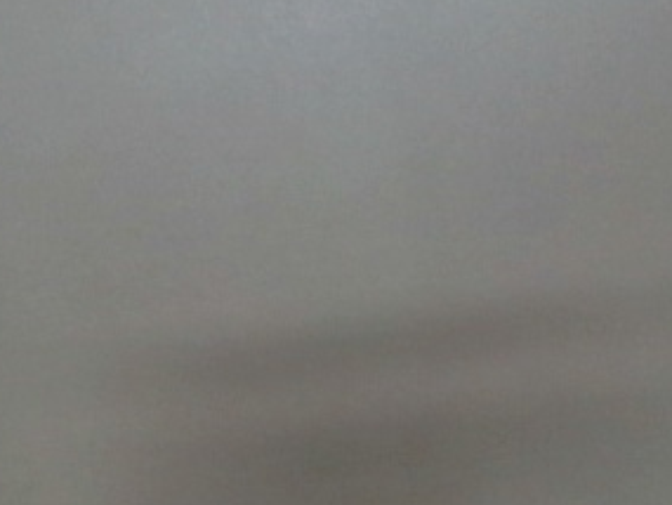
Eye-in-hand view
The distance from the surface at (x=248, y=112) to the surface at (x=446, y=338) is 18.6 centimetres.
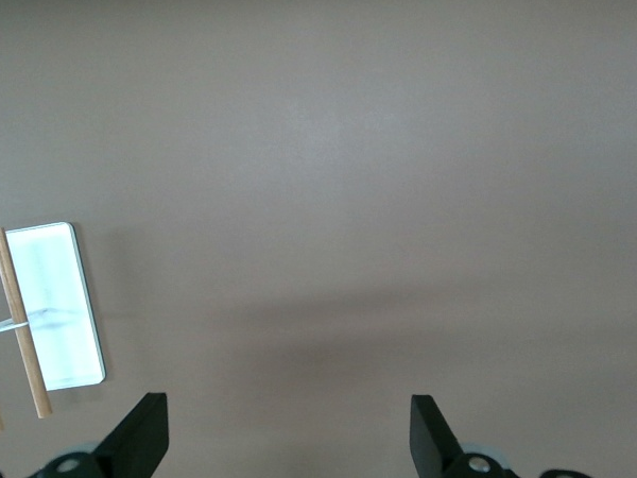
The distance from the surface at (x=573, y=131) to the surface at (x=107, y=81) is 62.2 centimetres.
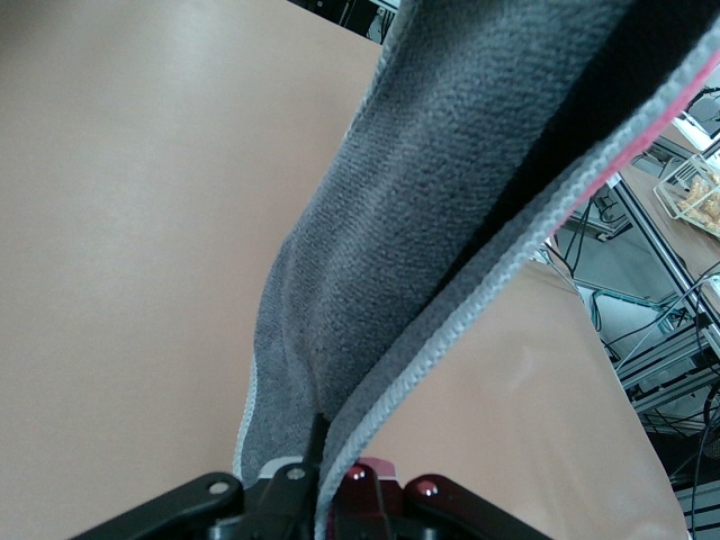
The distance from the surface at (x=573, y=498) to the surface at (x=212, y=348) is 51.6 centimetres.
